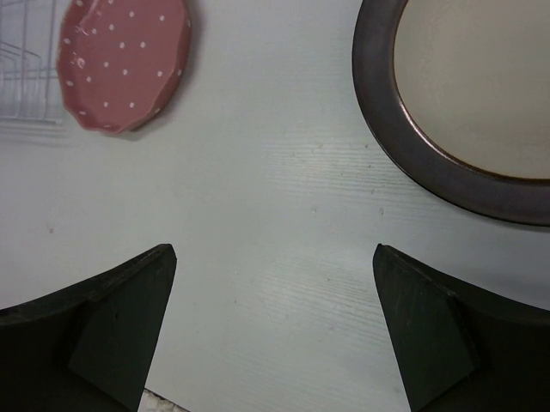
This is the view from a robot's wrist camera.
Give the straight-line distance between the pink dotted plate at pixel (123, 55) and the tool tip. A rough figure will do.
33 centimetres

